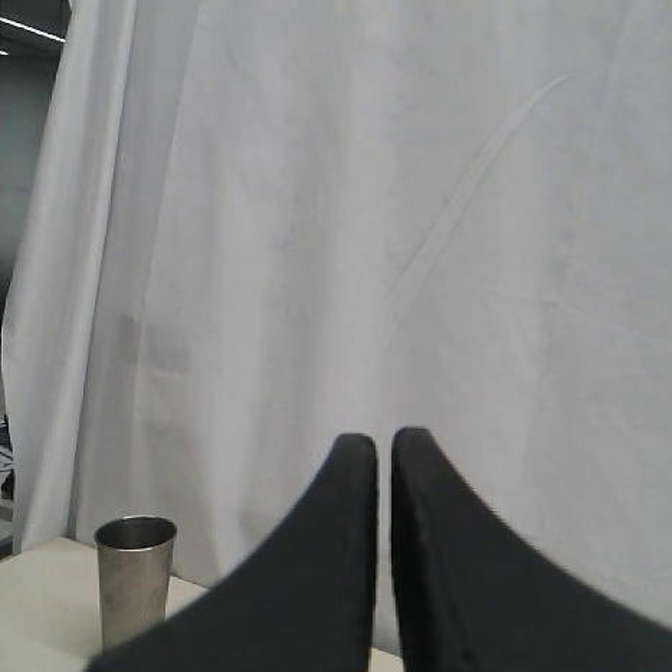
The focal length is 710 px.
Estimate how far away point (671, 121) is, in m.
0.683
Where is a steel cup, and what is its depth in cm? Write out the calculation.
Pixel: (134, 577)
Edge pixels: (99, 584), (168, 581)
Size in the image = sqrt((168 - 99)**2 + (584 - 581)**2) = 69 px
Physical size ~ 7.3 cm
Distance from the camera = focal length * physical size / size in the image = 710 * 7.3 / 69 = 75.1 cm
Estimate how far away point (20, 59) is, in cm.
535.5
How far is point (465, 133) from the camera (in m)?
0.772
